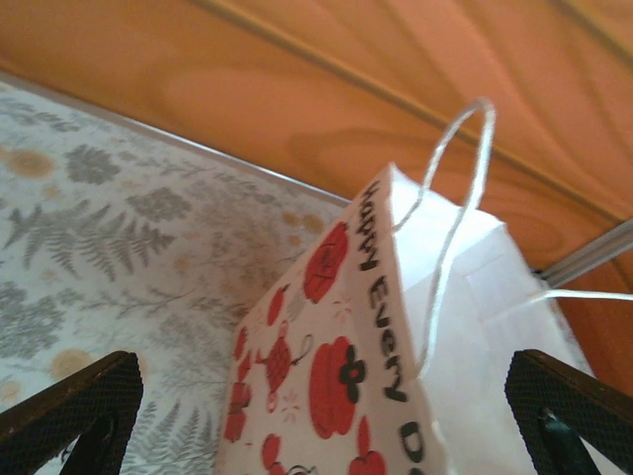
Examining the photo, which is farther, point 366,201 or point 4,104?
point 4,104

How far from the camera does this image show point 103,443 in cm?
8.2

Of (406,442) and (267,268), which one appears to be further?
(267,268)

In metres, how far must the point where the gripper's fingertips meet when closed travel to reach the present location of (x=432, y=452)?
0.080

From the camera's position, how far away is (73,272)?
0.371 meters

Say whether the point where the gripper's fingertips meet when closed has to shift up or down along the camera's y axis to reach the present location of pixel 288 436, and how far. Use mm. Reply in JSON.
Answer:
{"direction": "down", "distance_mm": 94}

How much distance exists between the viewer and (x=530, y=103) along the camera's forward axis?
57.6 centimetres

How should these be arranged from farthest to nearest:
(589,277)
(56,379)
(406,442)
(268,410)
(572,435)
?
(589,277) → (56,379) → (268,410) → (406,442) → (572,435)

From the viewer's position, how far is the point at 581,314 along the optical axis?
2.739ft

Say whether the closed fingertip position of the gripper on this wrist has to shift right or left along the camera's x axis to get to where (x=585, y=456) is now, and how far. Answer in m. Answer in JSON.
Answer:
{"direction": "right", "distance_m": 0.052}

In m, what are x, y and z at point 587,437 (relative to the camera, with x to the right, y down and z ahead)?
(0.048, 0.036, 0.068)

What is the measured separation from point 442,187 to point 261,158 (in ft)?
1.080

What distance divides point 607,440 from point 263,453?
0.245 m

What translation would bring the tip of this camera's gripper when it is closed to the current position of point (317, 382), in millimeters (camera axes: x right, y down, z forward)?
(-1, 57, 142)

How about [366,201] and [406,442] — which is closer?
[406,442]

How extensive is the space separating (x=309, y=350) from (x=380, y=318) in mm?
78

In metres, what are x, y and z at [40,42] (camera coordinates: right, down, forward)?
(-0.338, -0.237, 0.466)

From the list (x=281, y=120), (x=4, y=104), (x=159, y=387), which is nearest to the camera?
(x=159, y=387)

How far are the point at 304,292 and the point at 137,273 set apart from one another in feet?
0.700

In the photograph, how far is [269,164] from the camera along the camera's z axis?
2.076ft

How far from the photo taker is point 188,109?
0.549 m

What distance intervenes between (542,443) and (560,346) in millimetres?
186

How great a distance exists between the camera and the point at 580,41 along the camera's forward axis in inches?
19.92

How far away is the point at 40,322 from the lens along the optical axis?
1.090ft

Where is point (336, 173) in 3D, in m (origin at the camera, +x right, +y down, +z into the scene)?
(0.034, -0.107, 0.660)

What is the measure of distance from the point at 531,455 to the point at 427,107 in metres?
0.558

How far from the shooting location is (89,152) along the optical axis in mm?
459
